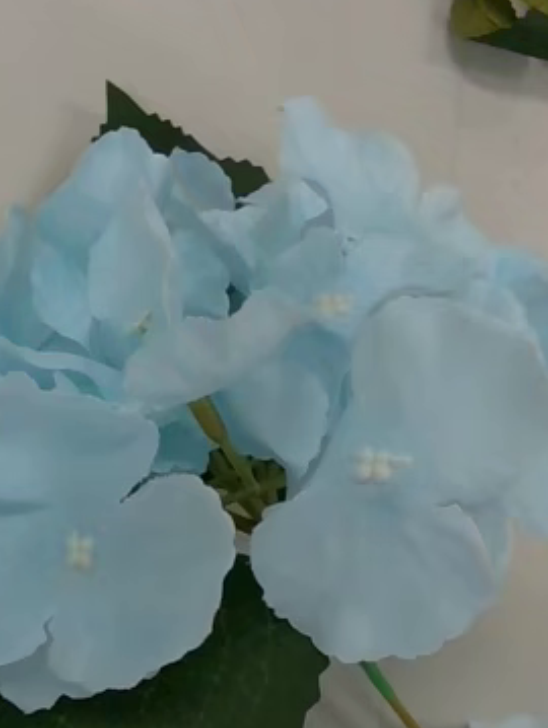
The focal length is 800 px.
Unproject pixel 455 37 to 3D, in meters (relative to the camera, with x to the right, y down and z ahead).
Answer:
(0.060, -0.107, 0.273)

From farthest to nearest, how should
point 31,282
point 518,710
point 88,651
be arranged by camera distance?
1. point 518,710
2. point 31,282
3. point 88,651

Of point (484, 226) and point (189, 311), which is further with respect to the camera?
point (484, 226)

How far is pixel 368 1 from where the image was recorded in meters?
0.264

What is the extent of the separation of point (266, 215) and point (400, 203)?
0.094 ft

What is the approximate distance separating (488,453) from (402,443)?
0.014 meters

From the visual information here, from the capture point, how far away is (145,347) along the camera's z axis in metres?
0.130

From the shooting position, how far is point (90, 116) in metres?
0.228

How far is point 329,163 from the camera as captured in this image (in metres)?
0.156

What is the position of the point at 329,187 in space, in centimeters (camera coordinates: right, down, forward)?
(1.1, -3.3, 15.3)

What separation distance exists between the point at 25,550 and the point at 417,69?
0.205 meters

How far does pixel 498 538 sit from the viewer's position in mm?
135

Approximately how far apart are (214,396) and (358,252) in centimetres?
3.6

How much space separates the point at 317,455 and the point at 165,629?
0.038 m

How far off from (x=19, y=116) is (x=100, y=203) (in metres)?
0.090

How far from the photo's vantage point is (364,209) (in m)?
0.154

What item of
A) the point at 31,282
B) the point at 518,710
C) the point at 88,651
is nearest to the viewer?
the point at 88,651

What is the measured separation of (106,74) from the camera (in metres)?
0.231

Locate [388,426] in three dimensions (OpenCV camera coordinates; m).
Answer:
(0.019, 0.010, 0.130)

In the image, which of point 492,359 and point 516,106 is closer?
point 492,359

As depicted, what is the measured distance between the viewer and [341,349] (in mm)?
134

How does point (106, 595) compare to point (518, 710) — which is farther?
point (518, 710)

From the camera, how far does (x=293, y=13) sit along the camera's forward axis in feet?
0.834
